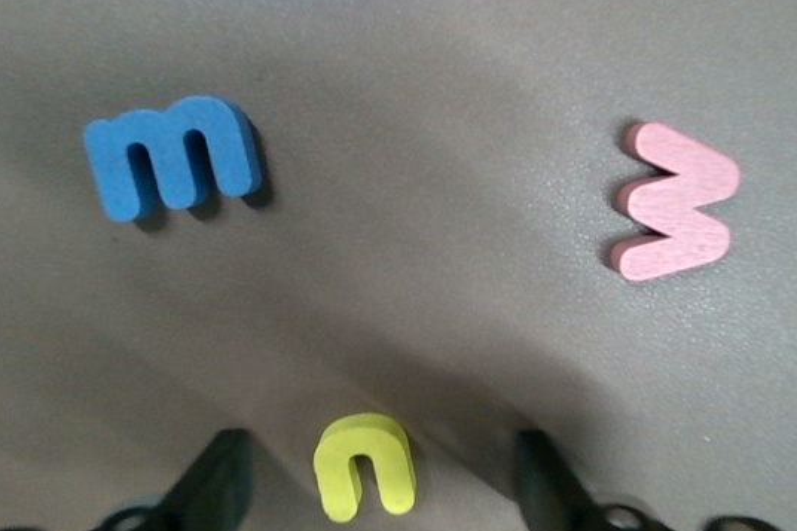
- If detections are sorted by top-left-origin y in ascending order, which comes first, the small blue letter seen at [116, 143] or the small yellow arch-shaped letter seen at [375, 436]?
= the small blue letter
- Splitting the photo down the middle, which half would be wrong to throw away if the small blue letter seen at [116, 143] is needed, right or left?
= left
- To line the small yellow arch-shaped letter seen at [375, 436] up vertically with the small blue letter seen at [116, 143] in the picture, must the small yellow arch-shaped letter seen at [375, 436] slide to the left?
= yes
